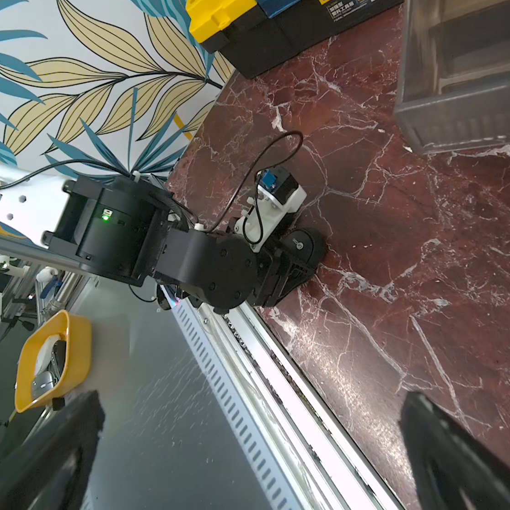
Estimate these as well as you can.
Along the tool's pointing axis, how far past the tip is the gripped mouse at (306, 247)? (in millimetres) Digits only.
300
Relative to the hand, does the gripped mouse at (306, 247) fall on the left or right?
right
